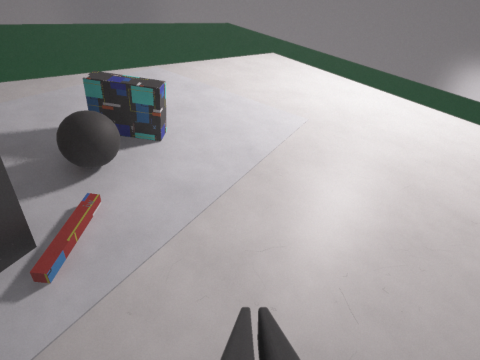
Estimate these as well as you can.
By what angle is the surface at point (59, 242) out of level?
0 degrees
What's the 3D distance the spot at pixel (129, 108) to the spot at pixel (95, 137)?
3.3 inches
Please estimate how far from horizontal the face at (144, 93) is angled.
90 degrees
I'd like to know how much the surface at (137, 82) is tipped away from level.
2 degrees
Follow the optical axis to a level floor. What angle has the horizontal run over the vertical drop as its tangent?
54 degrees
